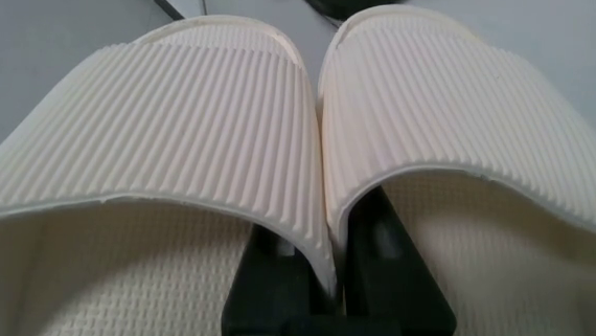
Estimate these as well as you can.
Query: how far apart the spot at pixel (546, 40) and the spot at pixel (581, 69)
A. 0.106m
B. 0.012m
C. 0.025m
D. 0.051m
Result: D
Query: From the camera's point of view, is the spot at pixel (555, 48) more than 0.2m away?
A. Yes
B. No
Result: A
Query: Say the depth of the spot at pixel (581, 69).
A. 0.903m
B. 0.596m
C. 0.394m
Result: C
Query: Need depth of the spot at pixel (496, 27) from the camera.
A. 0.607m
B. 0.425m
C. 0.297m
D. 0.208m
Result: B
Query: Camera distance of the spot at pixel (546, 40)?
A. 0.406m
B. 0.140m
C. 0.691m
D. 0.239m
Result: A
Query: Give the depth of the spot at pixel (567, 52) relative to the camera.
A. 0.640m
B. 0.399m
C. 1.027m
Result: B
